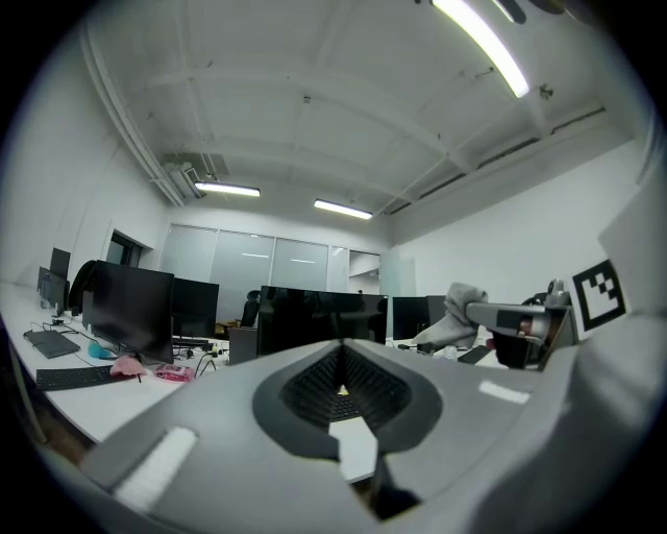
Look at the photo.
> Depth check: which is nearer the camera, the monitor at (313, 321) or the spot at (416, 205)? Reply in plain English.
the monitor at (313, 321)
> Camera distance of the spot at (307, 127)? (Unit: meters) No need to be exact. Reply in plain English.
2.0 m from the camera.
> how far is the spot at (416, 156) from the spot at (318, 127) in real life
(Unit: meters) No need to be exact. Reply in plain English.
Approximately 1.8 m.
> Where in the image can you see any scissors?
The camera can't see the scissors from here.
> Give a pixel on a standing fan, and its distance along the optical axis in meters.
I can't see the standing fan here.
